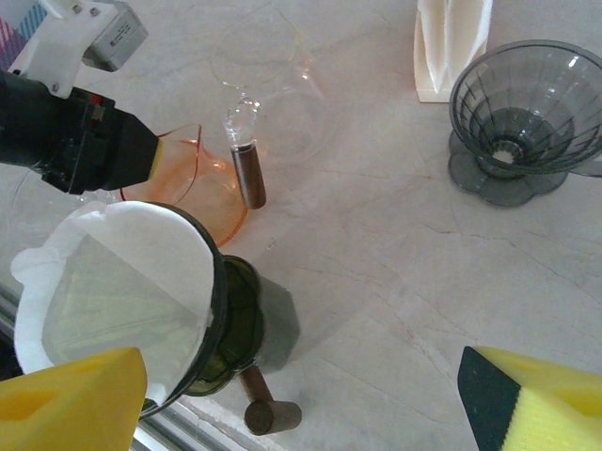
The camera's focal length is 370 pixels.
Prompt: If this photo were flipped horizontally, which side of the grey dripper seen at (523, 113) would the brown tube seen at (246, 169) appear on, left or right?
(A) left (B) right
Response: (B) right

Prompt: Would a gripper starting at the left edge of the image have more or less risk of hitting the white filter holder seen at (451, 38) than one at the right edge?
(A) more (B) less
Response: (B) less

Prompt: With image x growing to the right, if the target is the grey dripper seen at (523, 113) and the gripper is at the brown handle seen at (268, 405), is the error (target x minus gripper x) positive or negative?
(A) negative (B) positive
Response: (B) positive

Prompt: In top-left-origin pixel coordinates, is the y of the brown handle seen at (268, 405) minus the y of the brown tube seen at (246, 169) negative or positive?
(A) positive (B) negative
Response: (A) positive

